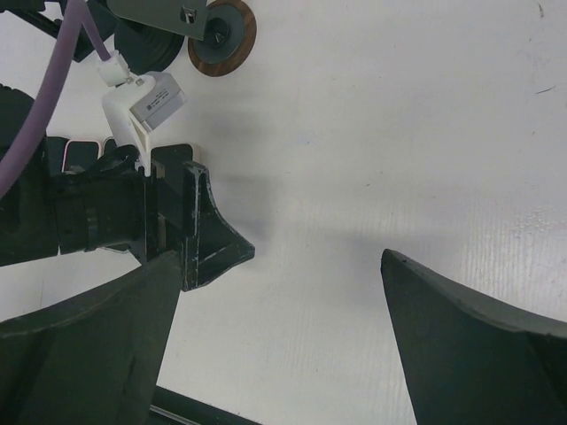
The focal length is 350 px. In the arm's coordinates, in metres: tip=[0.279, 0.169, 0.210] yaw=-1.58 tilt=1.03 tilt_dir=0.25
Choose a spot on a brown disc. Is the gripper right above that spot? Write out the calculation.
Brown disc: pixel (225, 66)
Where the gripper would land: (365, 254)
Gap right in the picture ≈ -0.153 m
Gap up in the picture ≈ 0.217 m
Picture right, in the arm's axes = (cos(yaw), sin(yaw)) = (cos(-1.58), sin(-1.58)) = (-0.009, -1.000)
Picture up, in the arm's axes = (-sin(yaw), cos(yaw)) = (1.000, -0.009)
Move = gap right · picture right + gap up · picture up = -0.153 · (-0.009, -1.000) + 0.217 · (1.000, -0.009) = (0.218, 0.151) m
Goal = tip + move = (0.279, 0.169) + (0.218, 0.151) = (0.497, 0.320) m
Distance to move = √(0.218² + 0.151²) = 0.265 m
Lined up (within 0.02 m)? 0.265 ≥ 0.02, so no
